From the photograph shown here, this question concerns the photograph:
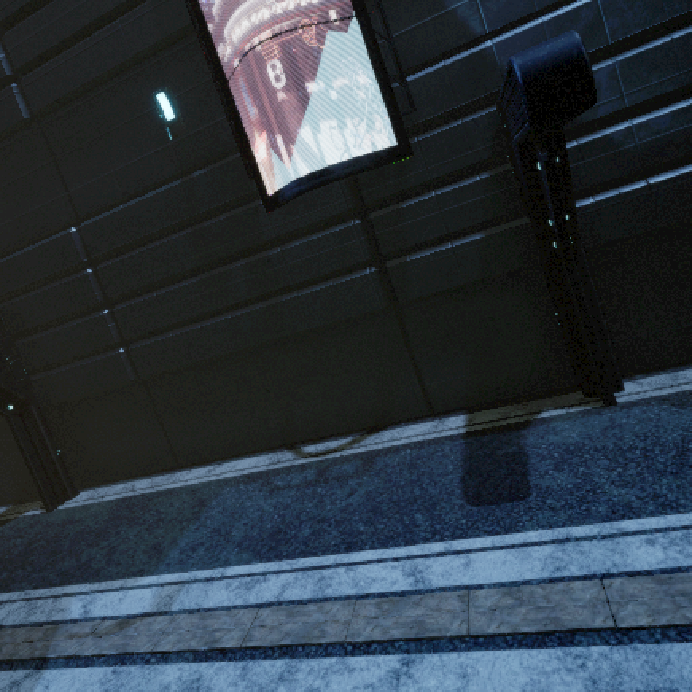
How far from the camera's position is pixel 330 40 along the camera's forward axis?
8.32 m

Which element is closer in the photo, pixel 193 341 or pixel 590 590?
pixel 590 590

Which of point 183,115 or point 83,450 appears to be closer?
point 183,115

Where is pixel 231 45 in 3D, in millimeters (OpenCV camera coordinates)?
(-2096, -5503, 8708)

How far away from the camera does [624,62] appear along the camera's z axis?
7.35m

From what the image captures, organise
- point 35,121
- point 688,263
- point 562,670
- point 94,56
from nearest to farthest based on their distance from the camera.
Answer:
point 562,670
point 688,263
point 94,56
point 35,121

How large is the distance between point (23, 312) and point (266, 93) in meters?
7.63

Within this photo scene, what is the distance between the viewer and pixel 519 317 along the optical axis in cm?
904

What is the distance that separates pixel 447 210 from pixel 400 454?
423cm

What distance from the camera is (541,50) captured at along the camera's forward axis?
455cm

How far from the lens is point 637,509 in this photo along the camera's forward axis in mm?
5940

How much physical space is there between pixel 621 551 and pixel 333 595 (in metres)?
3.12

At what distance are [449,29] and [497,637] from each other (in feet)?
27.1

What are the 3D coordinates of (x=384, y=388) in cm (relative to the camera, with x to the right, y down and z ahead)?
(71, 79, 1006)

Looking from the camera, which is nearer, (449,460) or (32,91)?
(449,460)

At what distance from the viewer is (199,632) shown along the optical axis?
6.30 m

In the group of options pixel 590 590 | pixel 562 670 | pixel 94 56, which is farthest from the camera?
pixel 94 56

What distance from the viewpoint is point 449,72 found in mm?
7884

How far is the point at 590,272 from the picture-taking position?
817 centimetres

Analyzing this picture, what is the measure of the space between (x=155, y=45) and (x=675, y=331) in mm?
10349

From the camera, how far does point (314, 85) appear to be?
28.2ft

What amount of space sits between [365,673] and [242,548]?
10.6 feet

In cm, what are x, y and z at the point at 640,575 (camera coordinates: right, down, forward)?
(273, 211, 516)
